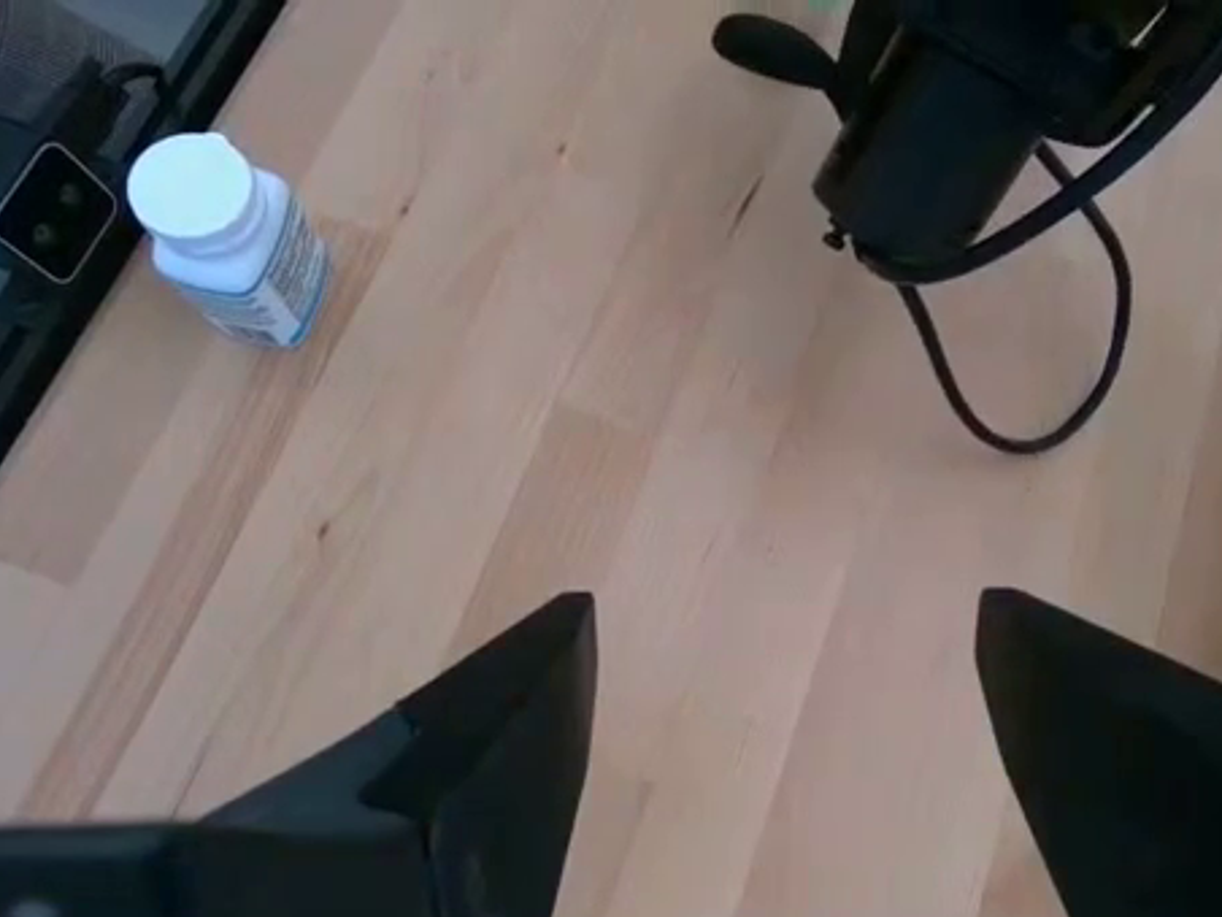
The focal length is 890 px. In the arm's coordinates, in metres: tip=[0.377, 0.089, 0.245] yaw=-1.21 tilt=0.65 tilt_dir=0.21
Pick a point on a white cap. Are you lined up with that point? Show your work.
White cap: at (190, 179)
Spot straight below the gripper: (672, 713)
Offset right in the picture ≈ -0.171 m
Offset up in the picture ≈ 0.169 m
Picture right, in the arm's axes = (cos(yaw), sin(yaw)) = (cos(-1.21), sin(-1.21)) = (0.353, -0.936)
Picture up, in the arm's axes = (-sin(yaw), cos(yaw)) = (0.936, 0.353)
Move = offset right × picture right + offset up × picture up = -0.171 × (0.353, -0.936) + 0.169 × (0.936, 0.353) = (0.098, 0.220) m
New position = tip + move = (0.377, 0.089) + (0.098, 0.220) = (0.475, 0.309) m
Length of the move = √(0.098² + 0.220²) = 0.241 m
Lined up (within 0.02 m)? 0.241 ≥ 0.02, so no
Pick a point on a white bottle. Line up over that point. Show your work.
White bottle: at (239, 252)
Spot straight below the gripper: (672, 713)
Offset right in the picture ≈ -0.160 m
Offset up in the picture ≈ 0.152 m
Picture right, in the arm's axes = (cos(yaw), sin(yaw)) = (cos(-1.21), sin(-1.21)) = (0.353, -0.936)
Picture up, in the arm's axes = (-sin(yaw), cos(yaw)) = (0.936, 0.353)
Move = offset right × picture right + offset up × picture up = -0.160 × (0.353, -0.936) + 0.152 × (0.936, 0.353) = (0.086, 0.203) m
New position = tip + move = (0.377, 0.089) + (0.086, 0.203) = (0.463, 0.292) m
Length of the move = √(0.086² + 0.203²) = 0.220 m
Lined up before the move (within 0.02 m)? 0.220 ≥ 0.02, so no
